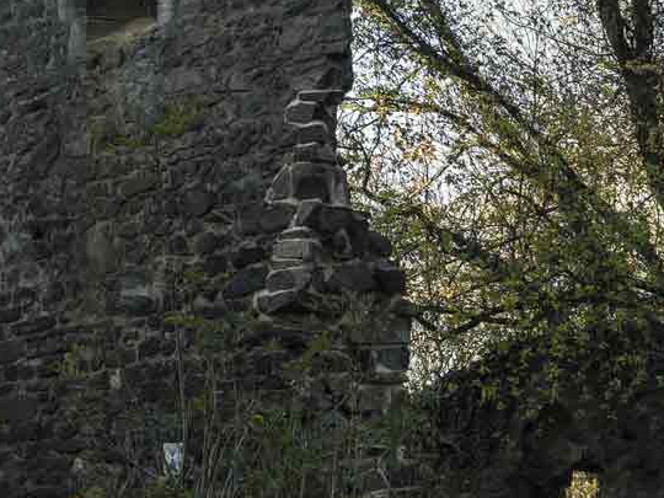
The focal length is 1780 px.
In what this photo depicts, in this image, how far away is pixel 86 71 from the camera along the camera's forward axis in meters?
10.9

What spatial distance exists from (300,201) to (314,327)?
0.69m

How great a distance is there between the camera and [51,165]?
1112 cm

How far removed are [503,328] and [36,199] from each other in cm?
484

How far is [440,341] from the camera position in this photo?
15.3 meters

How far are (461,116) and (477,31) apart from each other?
31.4 inches

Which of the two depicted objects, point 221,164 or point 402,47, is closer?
point 221,164

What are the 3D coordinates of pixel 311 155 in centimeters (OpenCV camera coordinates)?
(-11, -50, 948)

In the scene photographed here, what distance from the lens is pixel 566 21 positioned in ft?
54.4

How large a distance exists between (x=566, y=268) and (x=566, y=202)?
77 centimetres

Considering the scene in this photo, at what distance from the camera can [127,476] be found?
32.8 ft

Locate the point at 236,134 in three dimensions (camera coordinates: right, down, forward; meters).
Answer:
(-0.53, -0.63, 9.84)

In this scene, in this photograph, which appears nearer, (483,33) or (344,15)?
(344,15)

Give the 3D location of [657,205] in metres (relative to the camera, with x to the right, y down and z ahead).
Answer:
(2.94, -0.39, 15.98)

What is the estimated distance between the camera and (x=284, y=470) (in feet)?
24.2

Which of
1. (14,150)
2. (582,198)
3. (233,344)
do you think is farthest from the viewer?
(582,198)

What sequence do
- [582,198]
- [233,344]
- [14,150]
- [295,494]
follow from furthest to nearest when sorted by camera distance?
[582,198] > [14,150] > [233,344] > [295,494]

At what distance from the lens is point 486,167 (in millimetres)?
15877

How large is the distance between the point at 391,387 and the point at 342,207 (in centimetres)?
104

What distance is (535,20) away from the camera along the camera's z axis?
16583 millimetres

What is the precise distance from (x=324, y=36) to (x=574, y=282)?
5.25 meters

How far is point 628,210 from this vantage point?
1478cm
